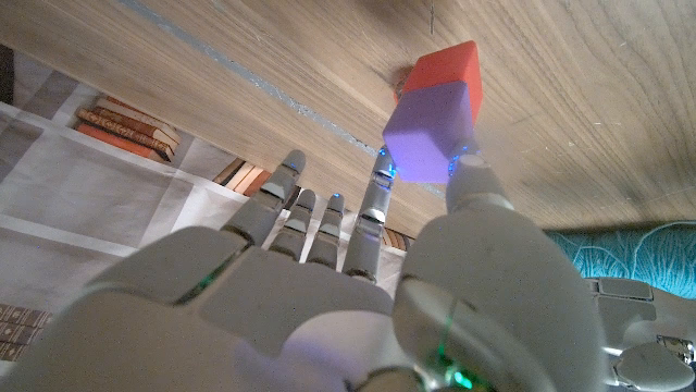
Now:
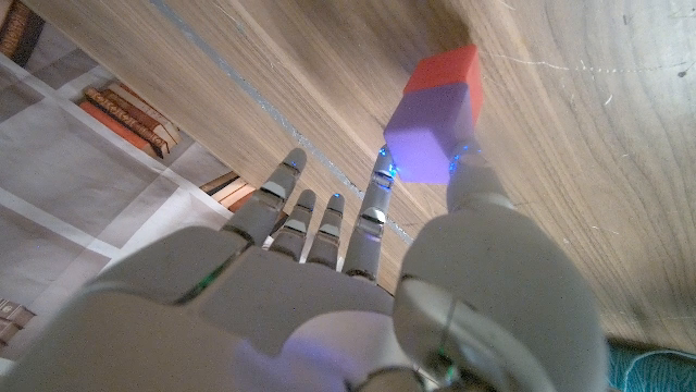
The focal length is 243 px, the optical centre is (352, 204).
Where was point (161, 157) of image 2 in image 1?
[168, 160]
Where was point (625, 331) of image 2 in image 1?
[633, 215]
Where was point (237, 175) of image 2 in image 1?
[243, 161]
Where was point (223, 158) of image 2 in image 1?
[225, 147]
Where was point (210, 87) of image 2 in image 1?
[199, 78]
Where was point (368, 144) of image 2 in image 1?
[367, 96]
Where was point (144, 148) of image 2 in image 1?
[150, 156]
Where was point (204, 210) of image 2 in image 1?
[223, 201]
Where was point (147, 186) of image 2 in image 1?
[165, 191]
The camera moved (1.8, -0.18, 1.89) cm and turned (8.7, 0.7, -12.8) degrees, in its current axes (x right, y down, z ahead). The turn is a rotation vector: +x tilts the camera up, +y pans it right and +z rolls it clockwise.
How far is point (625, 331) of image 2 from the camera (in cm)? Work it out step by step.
Same point in image 1: (633, 215)
Lens distortion: small, but non-square pixels can throw off triangulation
Estimated depth ≈ 36.5 cm
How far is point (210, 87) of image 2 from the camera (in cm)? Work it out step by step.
Same point in image 1: (199, 78)
Lens distortion: small, but non-square pixels can throw off triangulation
Estimated depth ≈ 34.2 cm
